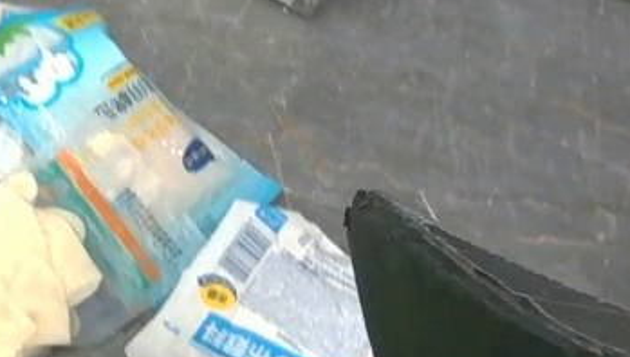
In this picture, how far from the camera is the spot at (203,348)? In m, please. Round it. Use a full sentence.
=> In camera coordinates, the spot at (203,348) has a depth of 0.36 m.
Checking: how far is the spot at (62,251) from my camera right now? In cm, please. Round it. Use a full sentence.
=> Relative to the camera, the spot at (62,251) sits at a depth of 36 cm.
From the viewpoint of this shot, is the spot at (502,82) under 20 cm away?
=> no
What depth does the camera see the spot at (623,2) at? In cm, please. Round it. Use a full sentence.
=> The z-distance from the camera to the spot at (623,2) is 58 cm.
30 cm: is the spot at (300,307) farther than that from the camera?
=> yes
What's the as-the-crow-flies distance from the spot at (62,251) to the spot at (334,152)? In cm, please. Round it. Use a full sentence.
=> Between the spot at (62,251) and the spot at (334,152), the distance is 17 cm.
